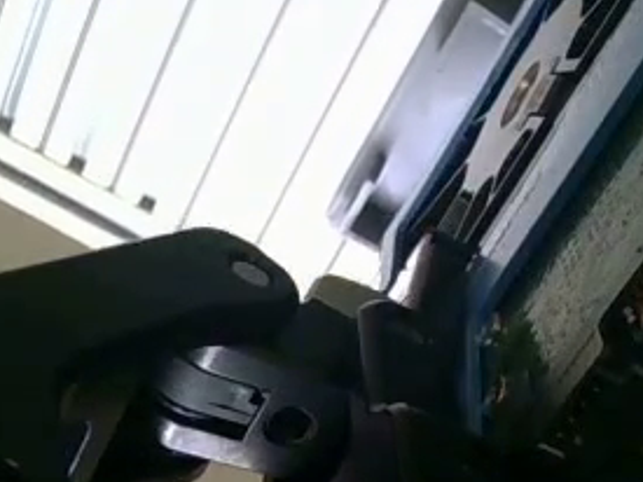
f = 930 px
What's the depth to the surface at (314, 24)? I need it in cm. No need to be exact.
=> 47
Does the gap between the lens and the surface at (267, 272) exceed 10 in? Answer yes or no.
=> no
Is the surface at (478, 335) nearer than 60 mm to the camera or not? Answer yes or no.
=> no
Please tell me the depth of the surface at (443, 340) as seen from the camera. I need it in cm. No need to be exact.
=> 13
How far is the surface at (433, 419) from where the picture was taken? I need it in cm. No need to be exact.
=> 10
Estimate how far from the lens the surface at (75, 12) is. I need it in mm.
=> 498
